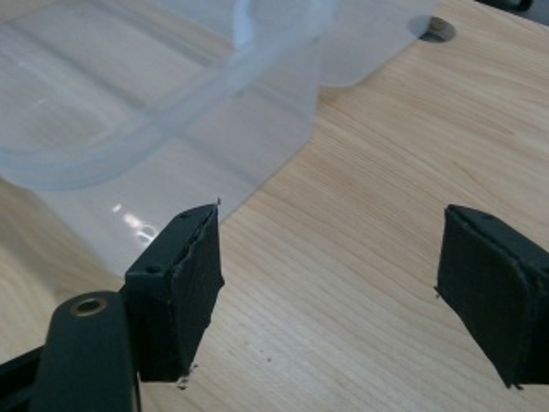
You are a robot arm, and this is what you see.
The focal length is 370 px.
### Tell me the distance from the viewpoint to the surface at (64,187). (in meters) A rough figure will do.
0.13 m.

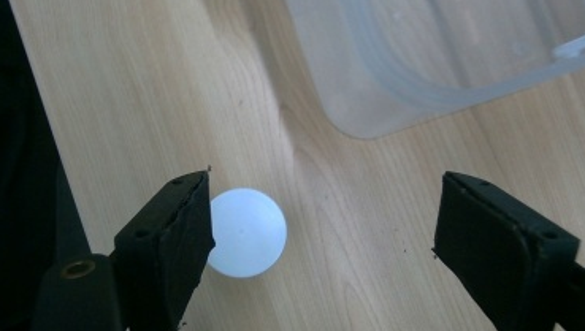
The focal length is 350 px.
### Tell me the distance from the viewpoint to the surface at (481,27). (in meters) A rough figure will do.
0.24 m.

